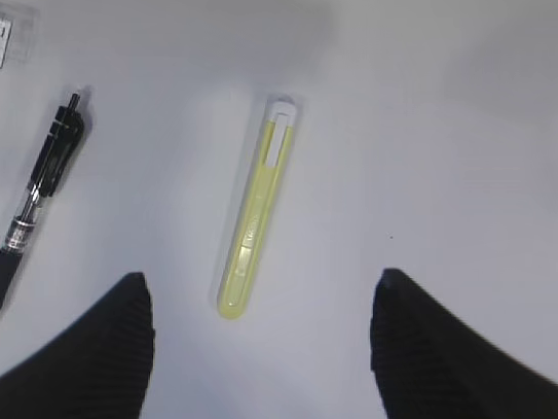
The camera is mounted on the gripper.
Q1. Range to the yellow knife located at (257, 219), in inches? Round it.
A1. 11

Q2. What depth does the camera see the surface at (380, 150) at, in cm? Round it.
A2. 29

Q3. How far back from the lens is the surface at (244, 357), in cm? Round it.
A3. 31

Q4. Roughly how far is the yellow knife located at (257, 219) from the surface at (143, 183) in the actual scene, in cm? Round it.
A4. 7

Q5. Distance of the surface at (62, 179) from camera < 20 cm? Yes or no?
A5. no

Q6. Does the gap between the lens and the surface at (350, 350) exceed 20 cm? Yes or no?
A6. yes

